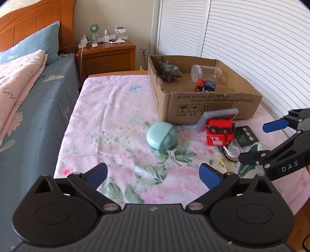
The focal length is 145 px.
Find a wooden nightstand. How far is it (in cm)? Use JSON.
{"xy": [105, 56], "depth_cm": 98.1}
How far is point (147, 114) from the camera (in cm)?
31.2
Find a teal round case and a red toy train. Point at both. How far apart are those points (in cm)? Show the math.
Teal round case: at (162, 133), depth ≈ 24.5 cm
Red toy train: at (218, 132), depth ≈ 22.7 cm
Offset across the image ≈ 9.7 cm
Depth offset = 24.5 − 22.7 = 1.8 cm
Straight-line distance = √(offset across the image² + depth offset²) = √(9.7² + 1.8²) = 9.9 cm
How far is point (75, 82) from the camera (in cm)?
88.3
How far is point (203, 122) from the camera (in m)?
0.251
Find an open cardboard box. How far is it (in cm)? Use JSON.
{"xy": [213, 102], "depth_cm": 25.9}
